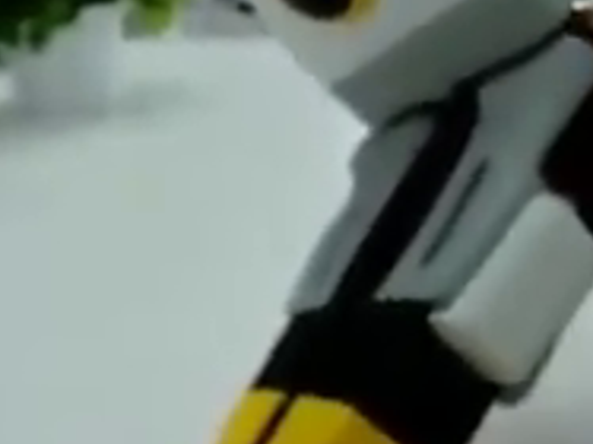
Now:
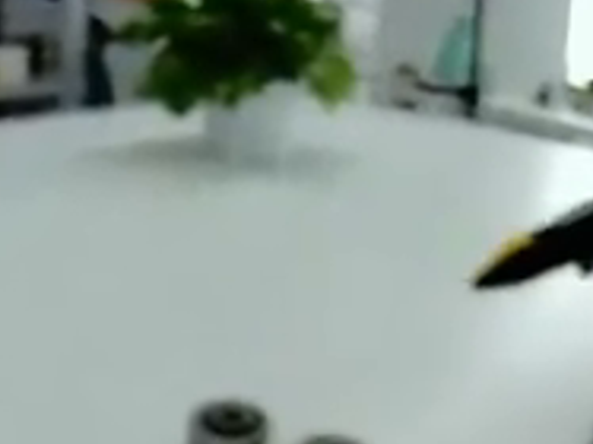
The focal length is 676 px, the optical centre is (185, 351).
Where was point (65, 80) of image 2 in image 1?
out of view
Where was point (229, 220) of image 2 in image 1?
[63, 189]
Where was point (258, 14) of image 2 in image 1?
out of view
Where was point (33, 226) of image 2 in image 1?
out of view
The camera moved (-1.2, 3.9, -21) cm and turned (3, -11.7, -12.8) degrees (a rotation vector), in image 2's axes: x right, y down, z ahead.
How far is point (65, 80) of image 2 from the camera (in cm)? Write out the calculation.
In image 1: out of view, so can't triangulate
Depth ≈ 243.9 cm
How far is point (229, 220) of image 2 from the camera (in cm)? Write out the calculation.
In image 1: (63, 189)
Lens distortion: small
Corrected for the turn = (63, 189) rotated by (-3, 11.7, 12.8) degrees = (236, 220)
Disparity in x = 236 - 229 = 7 px, too small to triangulate
Depth ≈ 70.3 cm
